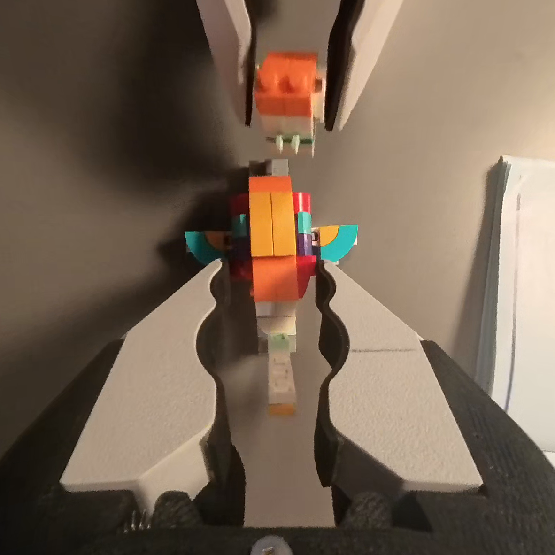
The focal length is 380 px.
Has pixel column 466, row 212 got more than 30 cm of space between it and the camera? no
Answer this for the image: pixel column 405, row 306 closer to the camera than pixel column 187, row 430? no
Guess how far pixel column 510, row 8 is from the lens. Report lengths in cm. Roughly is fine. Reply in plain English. Close to 17 cm.
